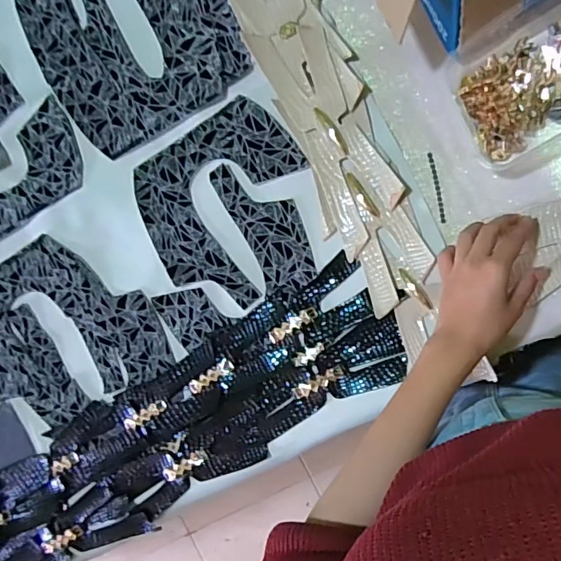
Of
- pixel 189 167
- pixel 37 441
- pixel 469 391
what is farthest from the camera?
pixel 37 441

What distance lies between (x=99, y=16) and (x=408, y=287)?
43.1 cm

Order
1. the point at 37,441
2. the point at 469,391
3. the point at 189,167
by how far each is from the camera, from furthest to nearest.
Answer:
the point at 37,441 → the point at 189,167 → the point at 469,391

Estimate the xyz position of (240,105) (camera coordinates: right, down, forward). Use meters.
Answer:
(-0.032, -0.175, 0.550)

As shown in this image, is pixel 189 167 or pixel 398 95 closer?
pixel 398 95

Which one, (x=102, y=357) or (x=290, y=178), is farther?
(x=102, y=357)

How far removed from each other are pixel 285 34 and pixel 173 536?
50.99 inches

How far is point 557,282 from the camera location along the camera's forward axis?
430 mm

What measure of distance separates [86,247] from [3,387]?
0.199 m

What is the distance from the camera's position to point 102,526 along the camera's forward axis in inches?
22.85

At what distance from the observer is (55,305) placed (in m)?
0.614

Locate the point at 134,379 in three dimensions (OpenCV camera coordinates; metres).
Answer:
(-0.160, 0.120, 0.587)

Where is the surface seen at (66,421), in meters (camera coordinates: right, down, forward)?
(-0.242, 0.172, 0.610)

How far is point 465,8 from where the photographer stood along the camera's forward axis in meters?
0.404

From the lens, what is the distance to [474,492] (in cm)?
20.5

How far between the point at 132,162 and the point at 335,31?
25.1 cm

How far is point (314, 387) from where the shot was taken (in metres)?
0.506

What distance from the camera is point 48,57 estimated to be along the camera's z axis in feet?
2.036

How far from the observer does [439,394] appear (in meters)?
0.377

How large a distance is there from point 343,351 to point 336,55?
297mm

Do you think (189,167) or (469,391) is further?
(189,167)

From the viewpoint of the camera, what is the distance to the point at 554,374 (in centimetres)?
49.6

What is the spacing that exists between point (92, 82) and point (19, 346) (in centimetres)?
30.3
